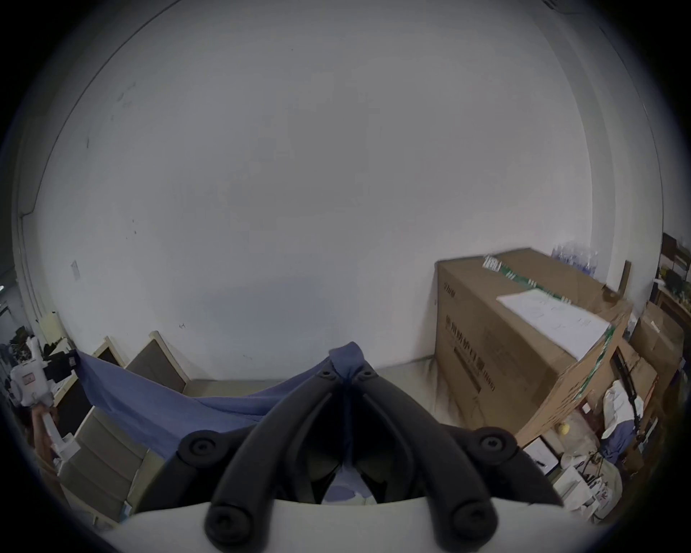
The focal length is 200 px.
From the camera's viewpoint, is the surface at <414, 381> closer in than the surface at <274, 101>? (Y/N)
N
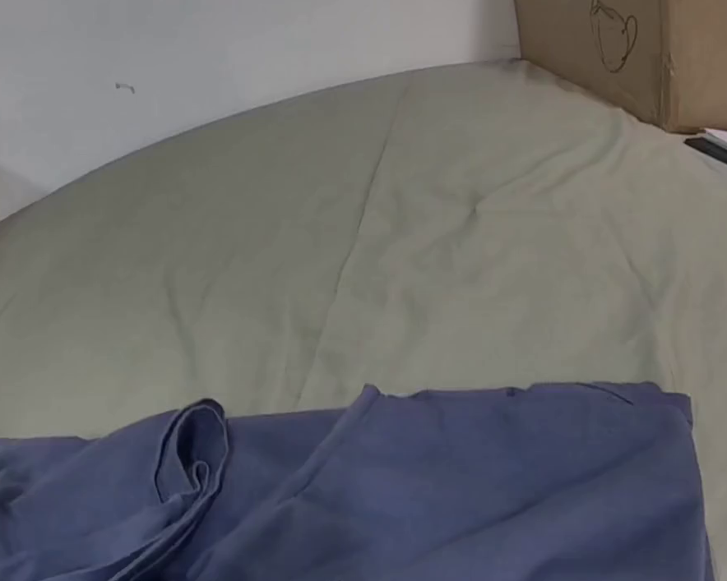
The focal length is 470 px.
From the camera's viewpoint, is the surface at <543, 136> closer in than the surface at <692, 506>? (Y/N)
N
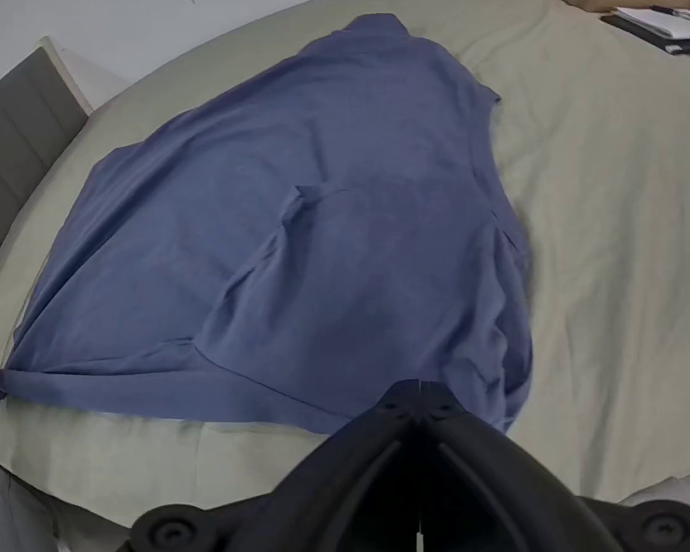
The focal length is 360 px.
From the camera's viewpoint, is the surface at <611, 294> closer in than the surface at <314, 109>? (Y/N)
Y
